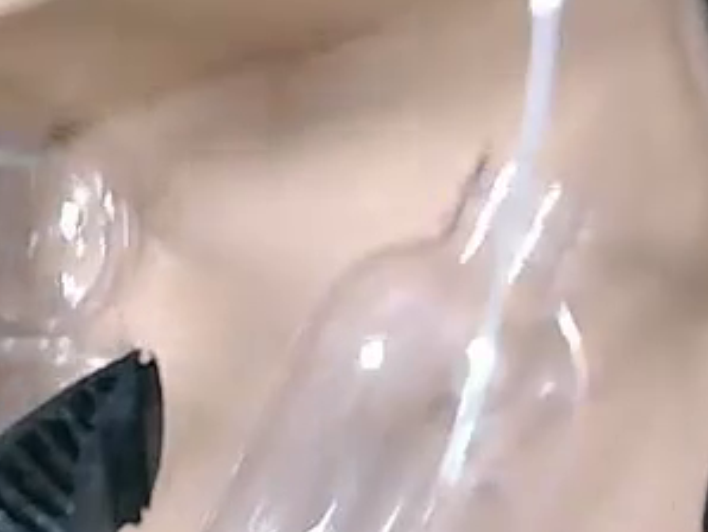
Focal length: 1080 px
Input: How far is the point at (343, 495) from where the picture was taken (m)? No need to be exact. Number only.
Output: 0.19
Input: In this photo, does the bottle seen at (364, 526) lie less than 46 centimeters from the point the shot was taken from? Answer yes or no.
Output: Yes.
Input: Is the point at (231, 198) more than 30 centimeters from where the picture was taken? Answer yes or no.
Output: No.
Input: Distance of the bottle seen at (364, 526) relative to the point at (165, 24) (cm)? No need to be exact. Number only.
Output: 9
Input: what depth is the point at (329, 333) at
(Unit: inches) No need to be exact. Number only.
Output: 7
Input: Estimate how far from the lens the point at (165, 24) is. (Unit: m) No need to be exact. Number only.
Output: 0.18
